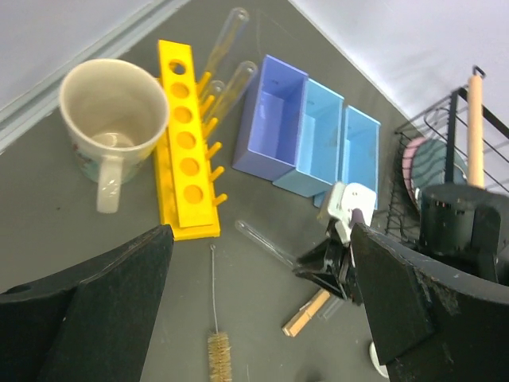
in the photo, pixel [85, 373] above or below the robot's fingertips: below
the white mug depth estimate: 34.4 cm
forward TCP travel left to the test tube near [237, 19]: 25.2 cm
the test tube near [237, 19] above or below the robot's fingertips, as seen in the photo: above
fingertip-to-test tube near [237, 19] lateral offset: 2.5 cm to the left
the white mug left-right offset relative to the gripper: 16.4 cm to the left
